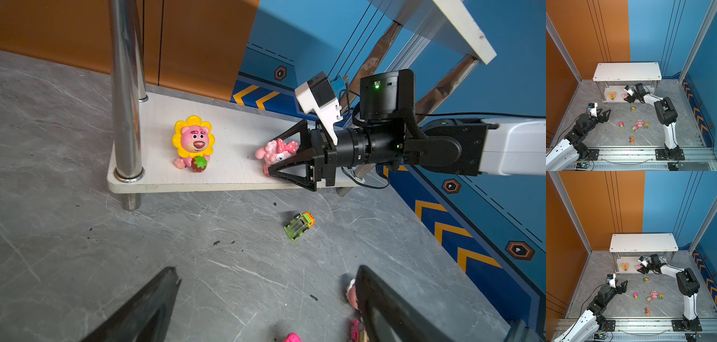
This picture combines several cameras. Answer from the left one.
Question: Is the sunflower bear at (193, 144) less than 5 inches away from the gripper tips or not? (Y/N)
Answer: N

